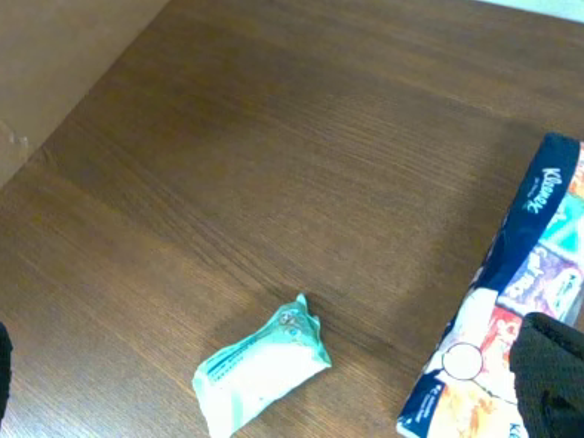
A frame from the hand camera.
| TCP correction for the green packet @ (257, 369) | 0.017 metres left; 0.228 metres down. |
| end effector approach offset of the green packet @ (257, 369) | 0.196 metres. |
